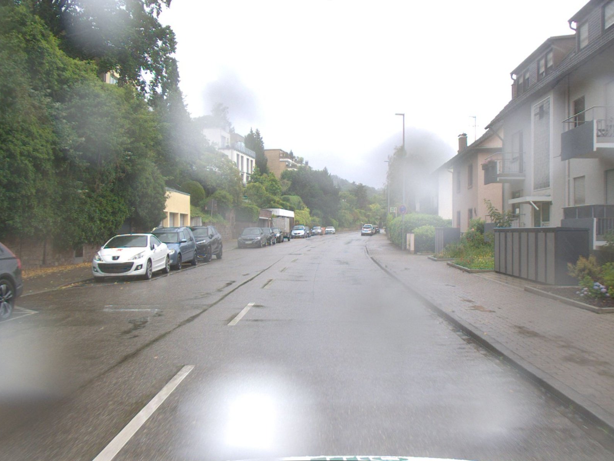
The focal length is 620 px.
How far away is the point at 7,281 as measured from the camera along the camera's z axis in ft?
37.1

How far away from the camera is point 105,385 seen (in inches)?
248

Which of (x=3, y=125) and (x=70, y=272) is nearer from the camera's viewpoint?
(x=3, y=125)

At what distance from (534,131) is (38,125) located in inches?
770

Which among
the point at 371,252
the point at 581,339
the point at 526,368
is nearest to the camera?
the point at 526,368

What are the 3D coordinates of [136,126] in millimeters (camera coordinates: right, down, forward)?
(-7696, -4455, 28286)

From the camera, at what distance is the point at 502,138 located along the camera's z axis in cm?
3312

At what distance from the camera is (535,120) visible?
86.3ft

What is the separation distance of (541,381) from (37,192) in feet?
61.4

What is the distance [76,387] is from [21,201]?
15422 mm

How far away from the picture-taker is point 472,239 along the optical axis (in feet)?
98.6

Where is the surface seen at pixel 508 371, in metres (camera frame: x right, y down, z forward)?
(2.30, 1.53, 6.99)

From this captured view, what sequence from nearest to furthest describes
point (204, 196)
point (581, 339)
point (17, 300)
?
point (581, 339) → point (17, 300) → point (204, 196)

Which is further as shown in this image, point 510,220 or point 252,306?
point 510,220

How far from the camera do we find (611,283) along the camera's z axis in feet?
38.3

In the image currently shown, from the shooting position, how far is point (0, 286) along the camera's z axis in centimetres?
1092

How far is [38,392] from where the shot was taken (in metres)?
6.11

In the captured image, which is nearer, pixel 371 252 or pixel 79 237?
pixel 79 237

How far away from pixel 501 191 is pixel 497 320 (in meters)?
30.8

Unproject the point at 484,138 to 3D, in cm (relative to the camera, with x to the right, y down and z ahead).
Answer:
(1133, -559, 3919)

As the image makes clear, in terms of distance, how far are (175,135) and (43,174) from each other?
33.6 metres

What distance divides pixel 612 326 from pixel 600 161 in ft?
44.4

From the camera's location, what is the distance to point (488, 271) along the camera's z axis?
20.0 m
